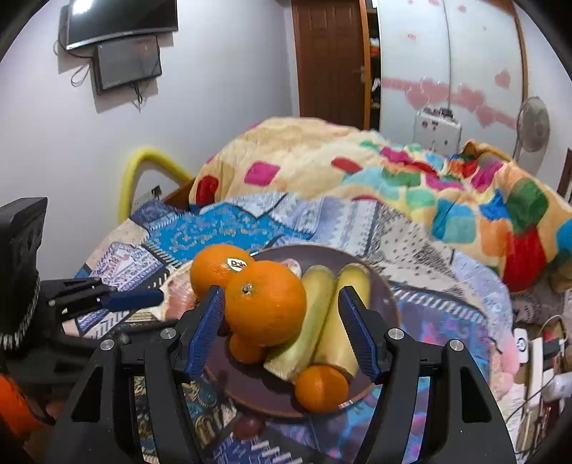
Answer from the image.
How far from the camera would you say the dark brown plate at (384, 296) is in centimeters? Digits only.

20.0

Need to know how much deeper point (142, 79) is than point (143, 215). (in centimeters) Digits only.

22.2

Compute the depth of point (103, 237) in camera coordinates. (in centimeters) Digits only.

94.7

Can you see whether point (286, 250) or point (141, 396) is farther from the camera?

point (286, 250)

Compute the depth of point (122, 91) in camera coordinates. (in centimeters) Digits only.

77.1

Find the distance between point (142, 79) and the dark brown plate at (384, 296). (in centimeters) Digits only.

138.9

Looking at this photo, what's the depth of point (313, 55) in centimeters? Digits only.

191.9

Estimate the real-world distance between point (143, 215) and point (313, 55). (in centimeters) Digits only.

259.1

